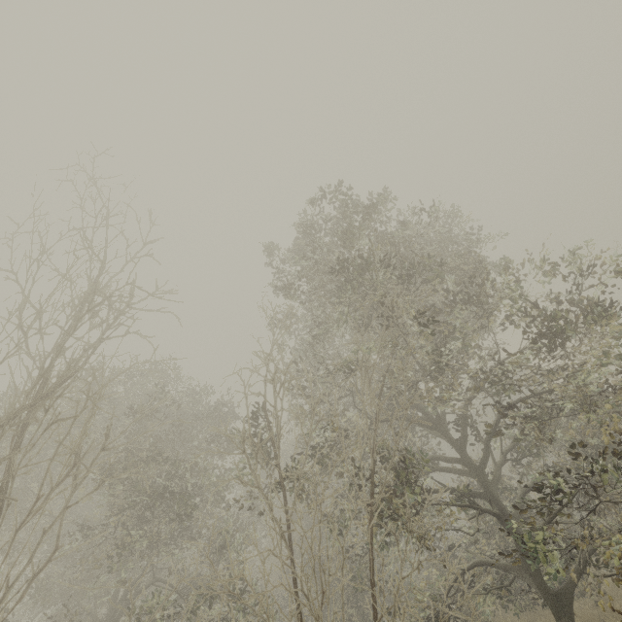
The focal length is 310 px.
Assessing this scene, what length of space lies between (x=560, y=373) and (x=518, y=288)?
218cm

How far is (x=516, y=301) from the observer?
24.1ft

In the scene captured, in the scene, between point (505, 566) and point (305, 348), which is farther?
point (305, 348)

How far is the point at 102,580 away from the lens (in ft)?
40.5

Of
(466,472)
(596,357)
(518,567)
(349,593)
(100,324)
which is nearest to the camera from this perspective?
(596,357)

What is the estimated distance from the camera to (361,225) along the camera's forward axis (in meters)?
8.59

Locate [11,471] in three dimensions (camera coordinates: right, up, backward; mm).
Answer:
(-5317, -2853, -5516)

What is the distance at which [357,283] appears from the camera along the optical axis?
796 cm

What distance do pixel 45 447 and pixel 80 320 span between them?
406 inches

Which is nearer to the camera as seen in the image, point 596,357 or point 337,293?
point 596,357

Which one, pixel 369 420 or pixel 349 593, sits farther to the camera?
pixel 349 593

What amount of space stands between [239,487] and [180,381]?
41.7 feet

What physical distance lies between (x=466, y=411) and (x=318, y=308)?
18.5 ft

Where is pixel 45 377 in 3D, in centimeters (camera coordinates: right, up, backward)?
(-591, -148, -691)

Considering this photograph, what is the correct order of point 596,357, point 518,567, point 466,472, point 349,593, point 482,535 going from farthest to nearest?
point 349,593 > point 482,535 > point 466,472 > point 518,567 > point 596,357

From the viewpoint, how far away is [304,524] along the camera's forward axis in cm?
1917

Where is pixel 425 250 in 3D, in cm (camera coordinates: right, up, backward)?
(420, 223, -1143)

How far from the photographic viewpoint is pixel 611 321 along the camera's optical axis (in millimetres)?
6691

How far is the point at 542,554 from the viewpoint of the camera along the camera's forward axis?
19.9ft

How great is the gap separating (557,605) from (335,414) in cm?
718

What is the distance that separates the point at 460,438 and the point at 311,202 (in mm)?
9045

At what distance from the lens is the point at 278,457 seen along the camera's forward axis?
678cm

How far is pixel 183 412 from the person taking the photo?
49.8ft
